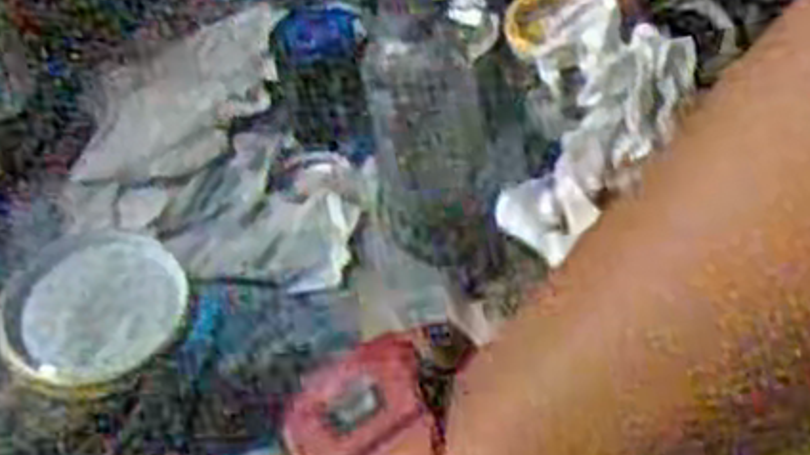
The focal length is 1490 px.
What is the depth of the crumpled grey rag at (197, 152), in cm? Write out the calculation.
Endpoints: (59, 209), (358, 209)
Physical size: about 19.7 cm
Apparent size = 358 - 59 = 299 px
Distance from the camera = focal length * physical size / apparent size = 1490 * 19.7 / 299 = 98.2 cm
